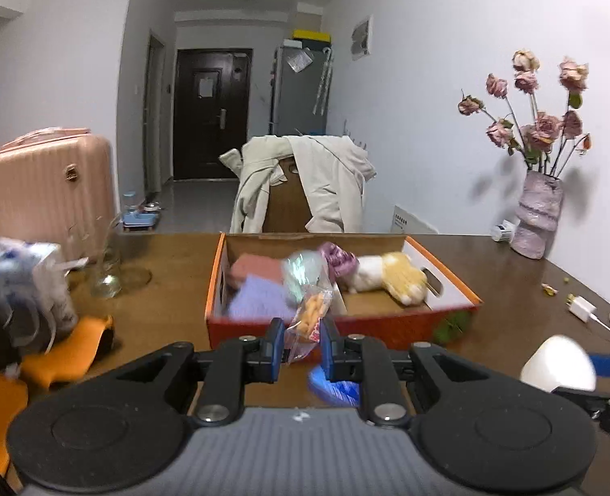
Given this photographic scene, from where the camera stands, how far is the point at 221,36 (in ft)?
11.937

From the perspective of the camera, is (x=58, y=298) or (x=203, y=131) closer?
(x=58, y=298)

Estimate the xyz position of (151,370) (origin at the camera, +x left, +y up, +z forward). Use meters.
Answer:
(0.046, -0.036, 0.076)

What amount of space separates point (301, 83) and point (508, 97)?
2.329 metres

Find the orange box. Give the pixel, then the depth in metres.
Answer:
(384, 324), 0.309 metres

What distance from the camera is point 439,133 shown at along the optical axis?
1.220 metres

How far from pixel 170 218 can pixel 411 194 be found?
236.4cm

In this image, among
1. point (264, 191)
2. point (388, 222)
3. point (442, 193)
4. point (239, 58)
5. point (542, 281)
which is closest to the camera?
point (542, 281)

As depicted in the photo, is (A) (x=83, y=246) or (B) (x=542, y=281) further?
(B) (x=542, y=281)

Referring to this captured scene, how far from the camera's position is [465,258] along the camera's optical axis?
63.6 centimetres

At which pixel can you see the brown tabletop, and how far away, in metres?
[162, 304], 0.397 metres

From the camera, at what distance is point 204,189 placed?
3990 millimetres

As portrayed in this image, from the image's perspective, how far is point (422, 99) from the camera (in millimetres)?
1317

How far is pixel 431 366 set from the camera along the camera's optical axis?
0.266 feet

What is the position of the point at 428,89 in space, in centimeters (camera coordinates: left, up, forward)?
(-60.4, 77.2, 124.5)

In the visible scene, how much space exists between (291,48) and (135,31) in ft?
5.151

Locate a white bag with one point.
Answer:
(28, 280)

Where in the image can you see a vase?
(538, 219)

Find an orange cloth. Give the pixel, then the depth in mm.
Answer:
(73, 345), 274 mm

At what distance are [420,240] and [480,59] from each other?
0.832 metres

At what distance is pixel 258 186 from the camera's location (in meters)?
1.104

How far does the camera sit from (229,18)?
10.986ft

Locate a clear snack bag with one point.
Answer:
[310,316]
